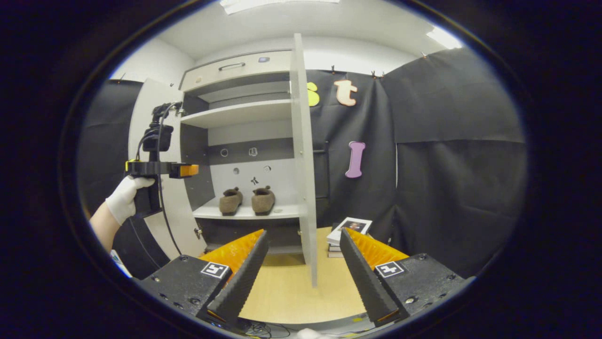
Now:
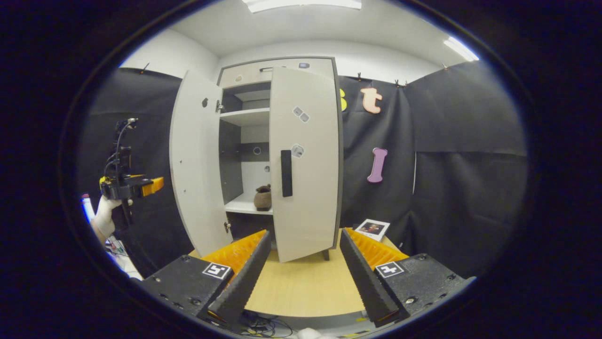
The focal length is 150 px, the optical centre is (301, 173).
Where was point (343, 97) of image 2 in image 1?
[315, 91]
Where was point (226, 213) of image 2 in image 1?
[196, 220]
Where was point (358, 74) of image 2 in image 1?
[332, 67]
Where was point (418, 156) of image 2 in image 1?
[399, 148]
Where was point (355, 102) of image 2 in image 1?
[329, 95]
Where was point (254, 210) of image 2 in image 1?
[220, 215]
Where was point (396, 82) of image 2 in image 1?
[372, 73]
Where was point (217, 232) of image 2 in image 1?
[189, 239]
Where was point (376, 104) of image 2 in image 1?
[350, 96]
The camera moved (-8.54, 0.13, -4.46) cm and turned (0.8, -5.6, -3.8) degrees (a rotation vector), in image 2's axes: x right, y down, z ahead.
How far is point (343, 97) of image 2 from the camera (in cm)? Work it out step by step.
In image 1: (315, 91)
Lens distortion: too large to triangulate
Depth ≈ 103.6 cm
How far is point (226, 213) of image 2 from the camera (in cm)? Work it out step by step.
In image 1: (196, 220)
Lens distortion: too large to triangulate
Depth ≈ 60.1 cm
